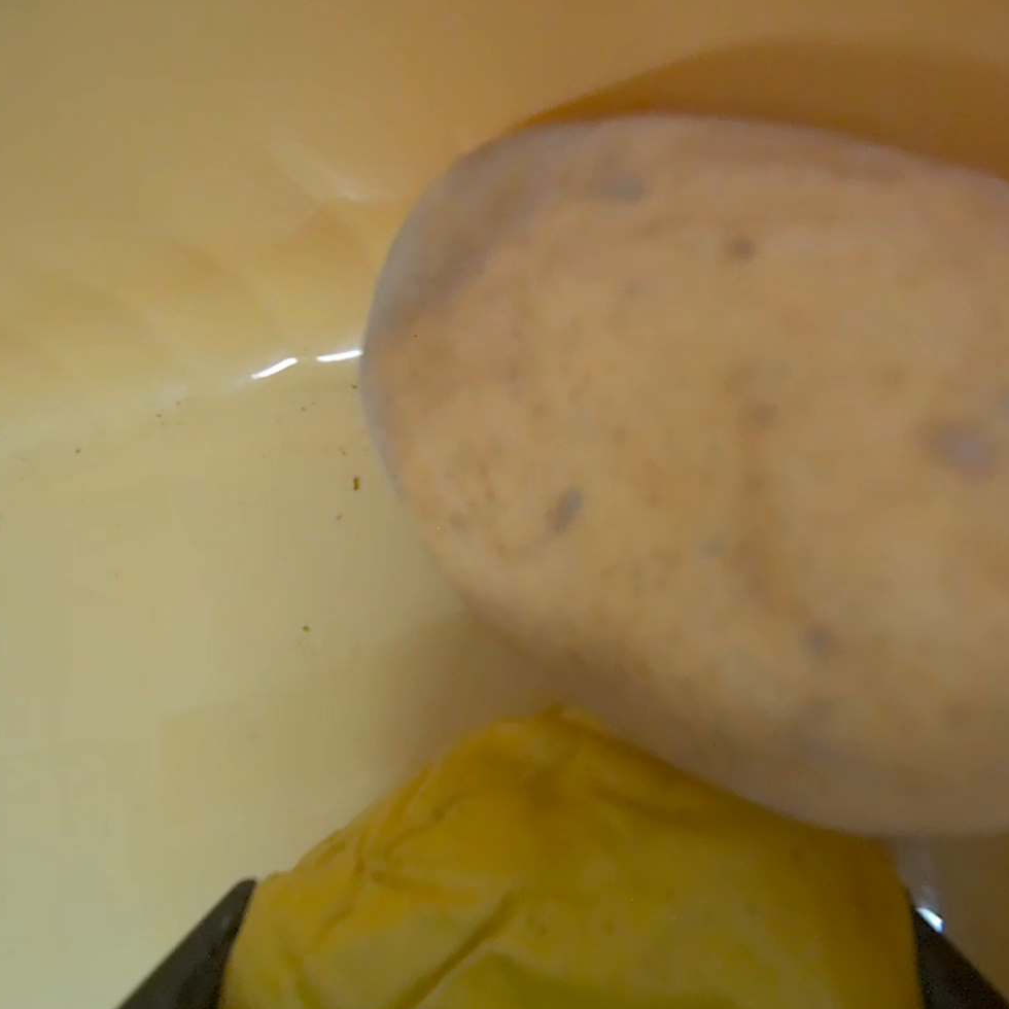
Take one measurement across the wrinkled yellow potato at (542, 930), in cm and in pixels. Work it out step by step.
Actual span ≈ 6.7 cm
Opposite edges: (242, 930), (913, 930)
Apparent span = 913 − 242 = 671 px
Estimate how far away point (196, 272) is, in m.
0.11
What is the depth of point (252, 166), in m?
0.09
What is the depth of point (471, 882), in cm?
6.4
